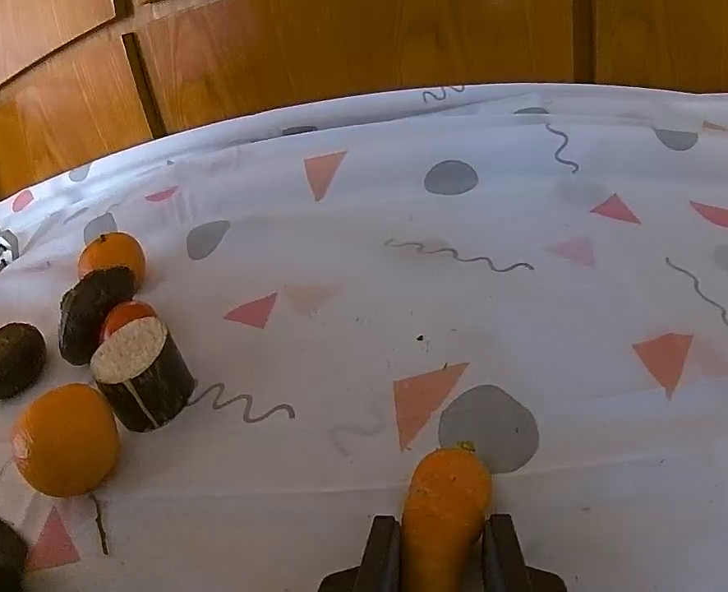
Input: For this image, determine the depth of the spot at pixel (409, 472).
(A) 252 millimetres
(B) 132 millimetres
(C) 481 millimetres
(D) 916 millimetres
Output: (B) 132 millimetres
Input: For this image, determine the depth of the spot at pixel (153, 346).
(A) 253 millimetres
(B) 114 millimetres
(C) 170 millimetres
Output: (C) 170 millimetres
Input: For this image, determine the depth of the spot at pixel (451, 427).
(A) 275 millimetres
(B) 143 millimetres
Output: (B) 143 millimetres
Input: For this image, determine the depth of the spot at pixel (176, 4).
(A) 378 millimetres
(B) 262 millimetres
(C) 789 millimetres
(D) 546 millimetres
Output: (A) 378 millimetres
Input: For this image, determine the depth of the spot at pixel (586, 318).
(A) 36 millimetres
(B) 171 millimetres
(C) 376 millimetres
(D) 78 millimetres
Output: (B) 171 millimetres
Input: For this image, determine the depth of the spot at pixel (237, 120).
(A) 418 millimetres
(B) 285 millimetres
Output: (A) 418 millimetres
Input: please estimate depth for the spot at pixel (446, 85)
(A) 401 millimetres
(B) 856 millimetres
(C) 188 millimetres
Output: (A) 401 millimetres
